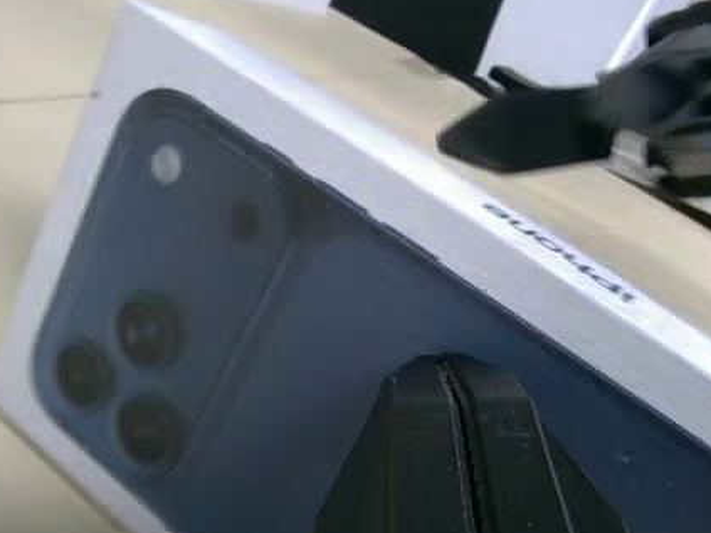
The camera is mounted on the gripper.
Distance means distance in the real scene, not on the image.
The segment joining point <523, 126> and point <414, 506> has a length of 15.6 centimetres.
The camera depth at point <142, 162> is 12.2 centimetres.
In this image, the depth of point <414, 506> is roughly 6.1 centimetres.
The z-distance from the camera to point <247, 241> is 11.6 centimetres.
